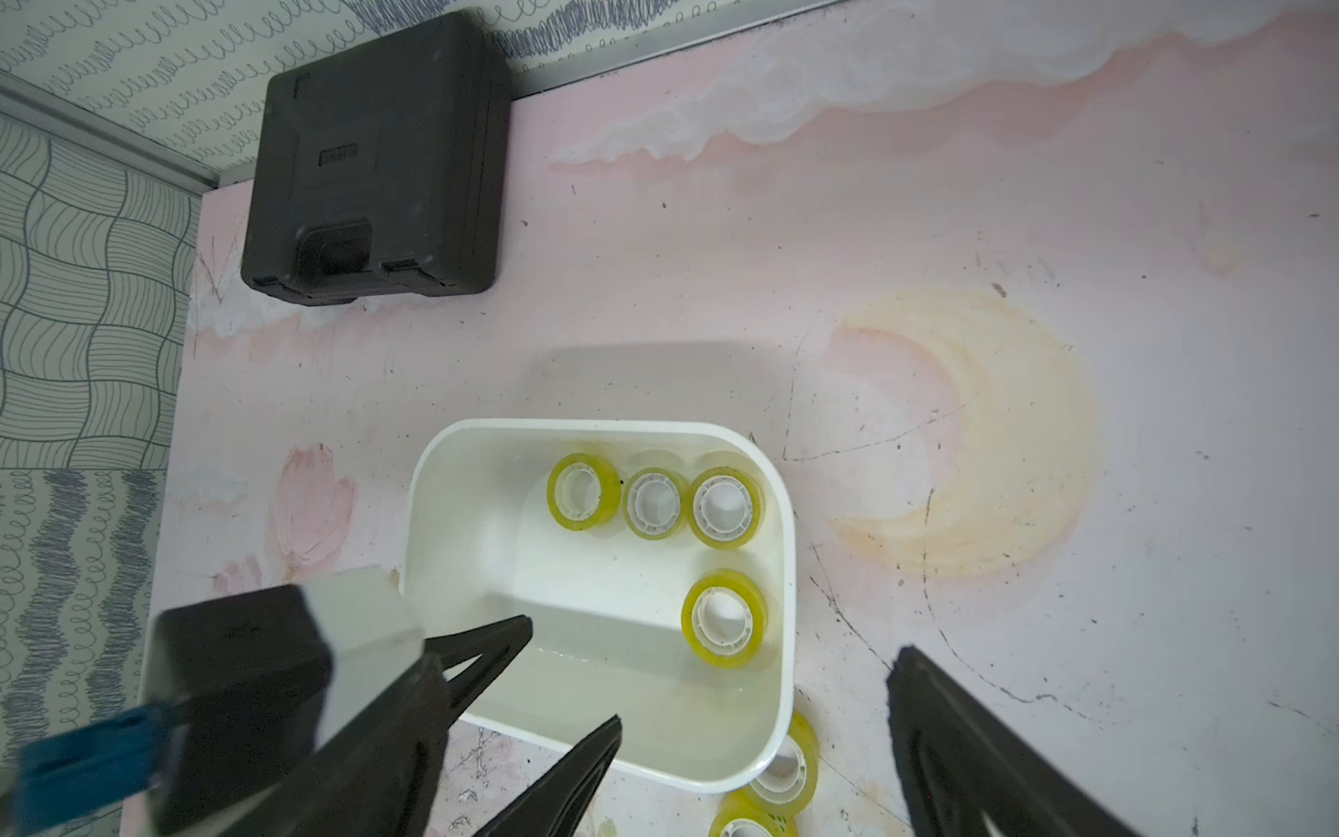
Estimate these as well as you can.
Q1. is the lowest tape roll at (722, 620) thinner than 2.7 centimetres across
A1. No.

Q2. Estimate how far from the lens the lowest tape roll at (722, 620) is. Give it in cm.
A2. 28.9 centimetres.

